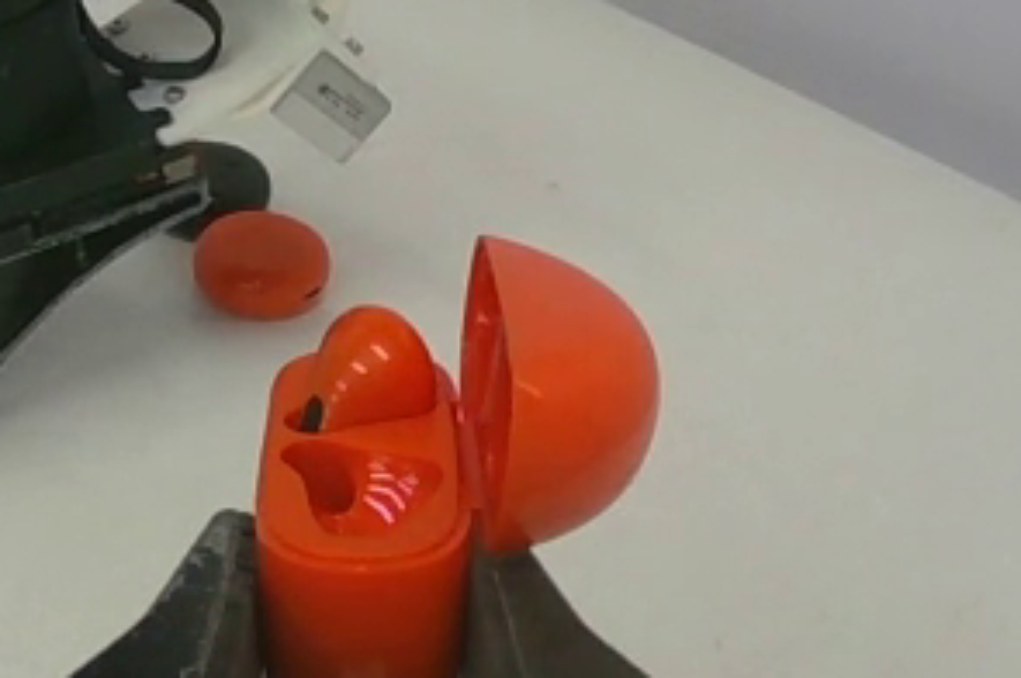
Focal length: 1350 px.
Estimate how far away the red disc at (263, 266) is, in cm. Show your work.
Actual span ~ 4.6 cm
Endpoints: (195, 266), (327, 266)
Span in the image = 327 - 195 = 132 px
Depth = focal length * actual span / span in the image = 1350 * 4.6 / 132 = 47.0 cm
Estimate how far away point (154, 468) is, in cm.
41.1
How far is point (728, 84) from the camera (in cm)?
67.2
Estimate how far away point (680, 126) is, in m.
0.628
